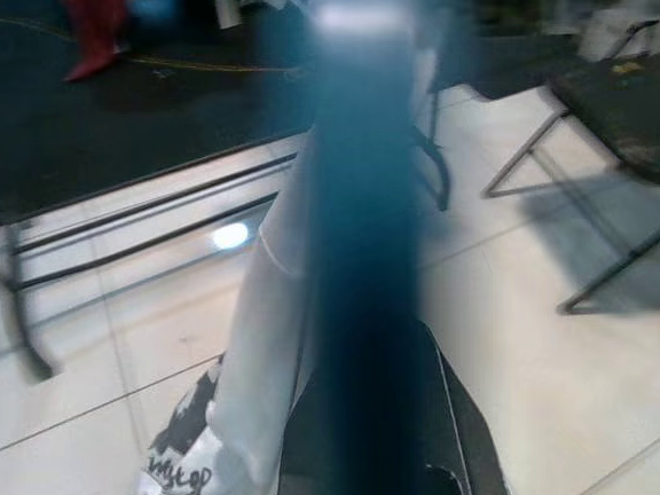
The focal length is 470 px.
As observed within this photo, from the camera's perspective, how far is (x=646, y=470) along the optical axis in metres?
0.745

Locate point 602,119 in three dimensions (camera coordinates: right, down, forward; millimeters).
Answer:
(509, -239, 853)

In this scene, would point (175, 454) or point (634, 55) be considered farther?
point (634, 55)

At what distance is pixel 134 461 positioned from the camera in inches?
30.41

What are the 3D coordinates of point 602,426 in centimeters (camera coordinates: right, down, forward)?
(47.9, 31.6, 79.4)

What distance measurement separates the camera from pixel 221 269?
100.7 cm

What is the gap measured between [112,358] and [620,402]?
0.950 meters

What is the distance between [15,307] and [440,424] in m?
1.096

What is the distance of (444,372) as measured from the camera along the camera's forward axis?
0.266ft

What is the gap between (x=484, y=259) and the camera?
103.6 centimetres

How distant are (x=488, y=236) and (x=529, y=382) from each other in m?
0.365

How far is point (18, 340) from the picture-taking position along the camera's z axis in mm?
906

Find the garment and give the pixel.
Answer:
(253, 359)

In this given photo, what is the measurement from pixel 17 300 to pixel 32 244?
15.9cm

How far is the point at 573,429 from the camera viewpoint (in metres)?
0.796

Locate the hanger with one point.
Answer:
(362, 209)

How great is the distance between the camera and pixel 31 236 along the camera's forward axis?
107.6 cm
